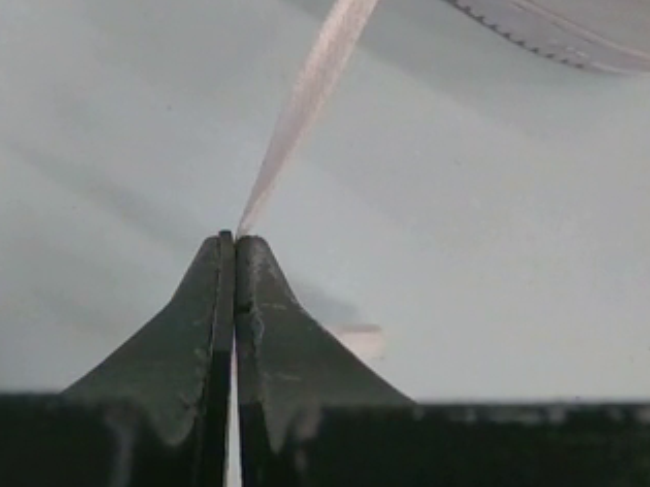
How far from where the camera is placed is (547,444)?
3.6 centimetres

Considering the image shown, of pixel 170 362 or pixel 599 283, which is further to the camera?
pixel 599 283

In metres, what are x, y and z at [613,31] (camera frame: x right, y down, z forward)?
(0.070, -0.052, 0.200)

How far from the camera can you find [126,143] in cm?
24.2

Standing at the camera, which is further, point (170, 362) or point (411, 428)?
point (170, 362)

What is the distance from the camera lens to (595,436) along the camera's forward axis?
0.036 metres

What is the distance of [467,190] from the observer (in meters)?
0.252

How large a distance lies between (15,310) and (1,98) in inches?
2.61

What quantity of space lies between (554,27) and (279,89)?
0.080m

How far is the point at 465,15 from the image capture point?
245 millimetres

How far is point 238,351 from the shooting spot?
9.7cm

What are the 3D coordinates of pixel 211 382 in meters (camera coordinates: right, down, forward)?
(-0.012, 0.015, 0.086)

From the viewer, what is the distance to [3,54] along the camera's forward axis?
0.234 meters

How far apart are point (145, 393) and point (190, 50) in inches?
6.90

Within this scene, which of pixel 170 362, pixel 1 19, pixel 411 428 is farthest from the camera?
pixel 1 19

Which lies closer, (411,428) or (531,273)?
(411,428)

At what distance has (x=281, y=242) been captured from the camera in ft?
0.820

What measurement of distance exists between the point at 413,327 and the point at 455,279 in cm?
1.9

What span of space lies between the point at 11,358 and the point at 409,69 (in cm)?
15.3

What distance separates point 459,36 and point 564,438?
224 mm

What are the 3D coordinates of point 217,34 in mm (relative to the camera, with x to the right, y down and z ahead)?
(-33, -64, 239)

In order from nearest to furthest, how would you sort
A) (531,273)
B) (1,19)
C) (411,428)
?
(411,428), (1,19), (531,273)

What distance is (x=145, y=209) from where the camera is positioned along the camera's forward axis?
0.804ft
